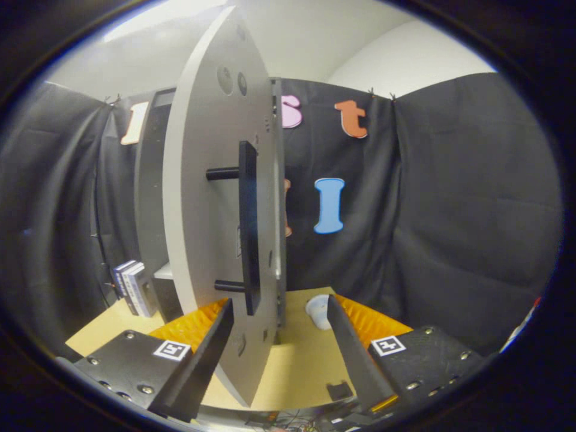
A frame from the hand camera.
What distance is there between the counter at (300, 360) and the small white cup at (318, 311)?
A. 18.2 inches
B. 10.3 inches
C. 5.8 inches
B
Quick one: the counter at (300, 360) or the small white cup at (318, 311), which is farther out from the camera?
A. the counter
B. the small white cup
B
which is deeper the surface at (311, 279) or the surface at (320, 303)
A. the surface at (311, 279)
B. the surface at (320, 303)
A
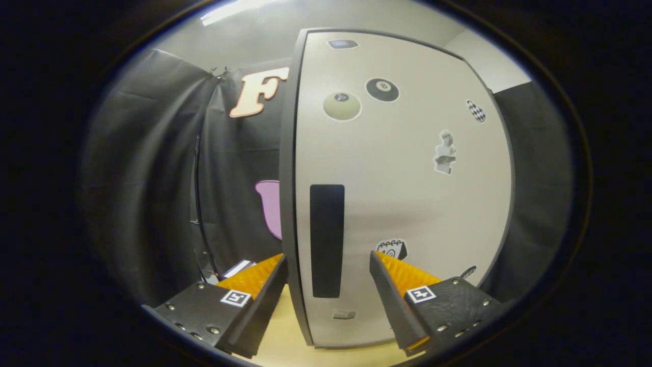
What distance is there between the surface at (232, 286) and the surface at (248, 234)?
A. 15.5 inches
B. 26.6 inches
B
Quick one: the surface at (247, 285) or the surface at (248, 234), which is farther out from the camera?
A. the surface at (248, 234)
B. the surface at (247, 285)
A
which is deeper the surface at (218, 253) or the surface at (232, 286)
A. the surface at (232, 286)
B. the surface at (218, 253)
B
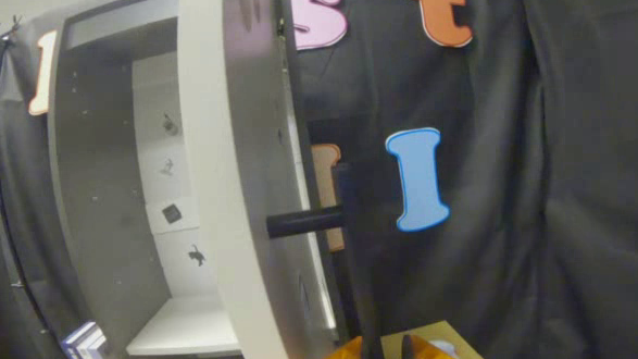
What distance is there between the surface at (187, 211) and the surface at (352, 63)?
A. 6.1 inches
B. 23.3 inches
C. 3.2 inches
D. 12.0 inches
B
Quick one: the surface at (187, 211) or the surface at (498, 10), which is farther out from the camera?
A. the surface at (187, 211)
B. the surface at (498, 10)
B
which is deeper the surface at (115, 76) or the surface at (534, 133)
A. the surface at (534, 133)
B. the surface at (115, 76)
A
